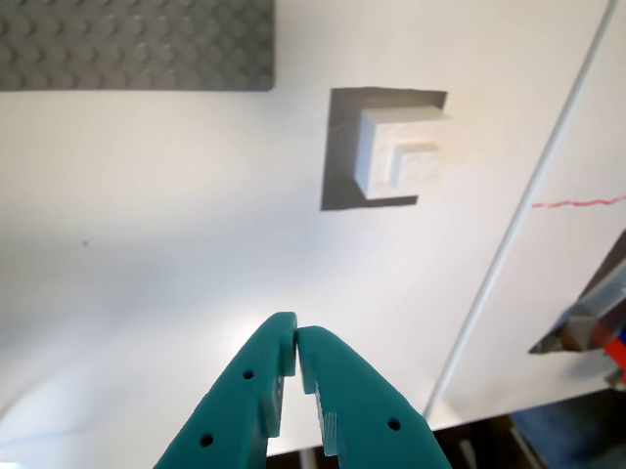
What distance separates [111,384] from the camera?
195 millimetres

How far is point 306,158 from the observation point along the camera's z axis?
0.140m

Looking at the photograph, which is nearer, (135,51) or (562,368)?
(135,51)

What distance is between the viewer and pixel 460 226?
0.179 m

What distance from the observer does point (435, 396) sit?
0.935 feet

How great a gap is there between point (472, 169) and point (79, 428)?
27.4cm

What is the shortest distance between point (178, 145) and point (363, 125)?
0.070 meters

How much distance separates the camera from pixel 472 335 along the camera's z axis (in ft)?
0.796

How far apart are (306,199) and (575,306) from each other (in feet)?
0.737

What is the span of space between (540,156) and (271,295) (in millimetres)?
149

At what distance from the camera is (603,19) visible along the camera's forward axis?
0.430ft

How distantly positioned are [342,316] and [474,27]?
0.152 meters

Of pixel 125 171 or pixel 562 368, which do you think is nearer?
pixel 125 171

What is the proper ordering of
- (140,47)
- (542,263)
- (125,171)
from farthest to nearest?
(542,263)
(125,171)
(140,47)

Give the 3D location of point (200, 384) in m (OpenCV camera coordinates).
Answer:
(-0.071, 0.094, 0.211)

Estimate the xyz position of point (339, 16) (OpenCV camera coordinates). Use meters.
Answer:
(0.008, -0.071, 0.113)

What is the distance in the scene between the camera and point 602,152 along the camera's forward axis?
6.73 inches

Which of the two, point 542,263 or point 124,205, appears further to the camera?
point 542,263

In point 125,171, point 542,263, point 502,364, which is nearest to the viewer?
point 125,171

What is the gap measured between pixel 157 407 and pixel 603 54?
29.6 centimetres

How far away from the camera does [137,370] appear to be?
192 millimetres

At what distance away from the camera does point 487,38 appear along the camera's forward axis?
12.7 cm

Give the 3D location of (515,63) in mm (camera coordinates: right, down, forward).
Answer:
(79, -66, 134)
